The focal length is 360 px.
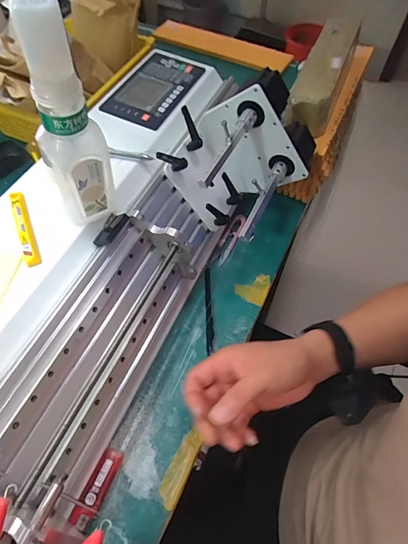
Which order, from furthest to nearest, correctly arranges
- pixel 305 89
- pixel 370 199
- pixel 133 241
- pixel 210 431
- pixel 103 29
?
1. pixel 370 199
2. pixel 103 29
3. pixel 305 89
4. pixel 133 241
5. pixel 210 431

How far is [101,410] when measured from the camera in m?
0.374

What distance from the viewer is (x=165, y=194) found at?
1.575ft

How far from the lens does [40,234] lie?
393mm

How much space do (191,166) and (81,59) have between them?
0.967ft

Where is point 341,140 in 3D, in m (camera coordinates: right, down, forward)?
(0.232, -0.221, 0.605)

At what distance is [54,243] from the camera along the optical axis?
0.393 m

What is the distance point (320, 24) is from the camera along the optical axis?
1.939m

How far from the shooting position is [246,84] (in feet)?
1.429

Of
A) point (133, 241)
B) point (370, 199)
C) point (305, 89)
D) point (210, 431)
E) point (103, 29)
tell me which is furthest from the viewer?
point (370, 199)

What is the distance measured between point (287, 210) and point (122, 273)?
315 millimetres

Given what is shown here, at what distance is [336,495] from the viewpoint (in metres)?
0.362

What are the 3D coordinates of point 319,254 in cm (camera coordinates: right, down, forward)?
(63.6, -9.8, 197.5)

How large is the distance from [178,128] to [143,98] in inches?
3.86

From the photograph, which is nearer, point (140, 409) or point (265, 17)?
point (140, 409)

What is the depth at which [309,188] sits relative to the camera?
0.597 meters

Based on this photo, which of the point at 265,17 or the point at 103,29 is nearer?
the point at 103,29

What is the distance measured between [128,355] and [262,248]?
0.280 meters

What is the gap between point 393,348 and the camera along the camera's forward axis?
43.2 cm

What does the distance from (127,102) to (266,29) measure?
6.478 feet

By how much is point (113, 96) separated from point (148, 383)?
40.9 centimetres

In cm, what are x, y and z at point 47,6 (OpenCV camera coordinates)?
(-10.9, -18.6, 25.1)

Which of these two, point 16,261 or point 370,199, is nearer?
point 16,261
